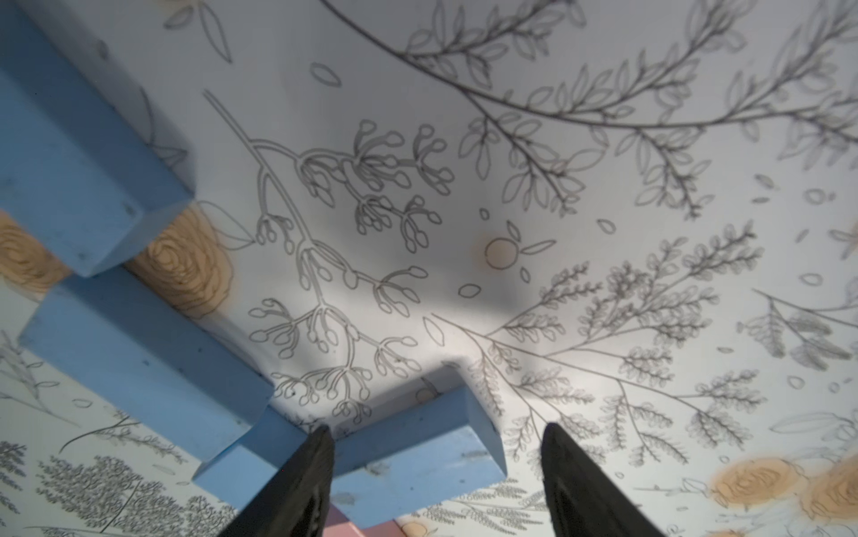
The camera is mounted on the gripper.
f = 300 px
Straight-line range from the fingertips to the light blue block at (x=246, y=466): six centimetres.
